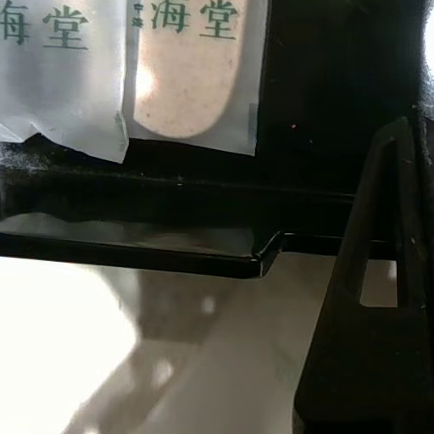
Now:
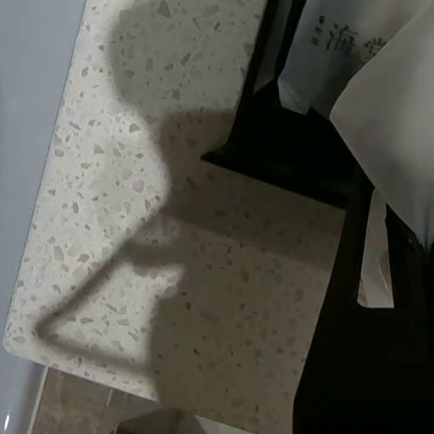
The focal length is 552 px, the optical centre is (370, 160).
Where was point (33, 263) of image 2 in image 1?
out of view
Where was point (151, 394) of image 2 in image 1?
out of view
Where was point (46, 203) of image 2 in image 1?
out of view
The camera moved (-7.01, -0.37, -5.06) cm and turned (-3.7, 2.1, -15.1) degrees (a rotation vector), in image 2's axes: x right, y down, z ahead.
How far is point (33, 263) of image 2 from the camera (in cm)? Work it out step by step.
Same point in image 1: out of view, so can't triangulate
Depth ≈ 20.6 cm
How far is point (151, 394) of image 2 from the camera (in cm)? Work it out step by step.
Same point in image 1: out of view, so can't triangulate
Depth ≈ 21.7 cm
